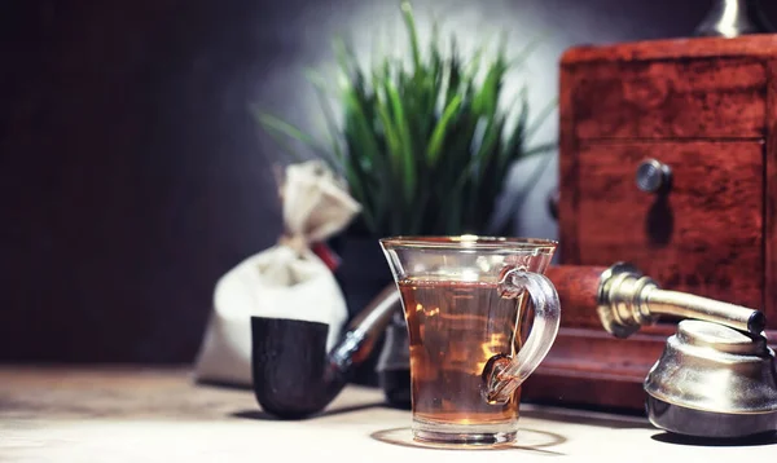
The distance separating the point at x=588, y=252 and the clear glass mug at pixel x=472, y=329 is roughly 18.8 centimetres.
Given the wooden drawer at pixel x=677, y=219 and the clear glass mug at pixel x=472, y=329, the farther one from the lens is the wooden drawer.
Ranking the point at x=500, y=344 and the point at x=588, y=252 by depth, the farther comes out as the point at x=588, y=252.
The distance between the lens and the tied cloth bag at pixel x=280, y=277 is 114.9 centimetres.
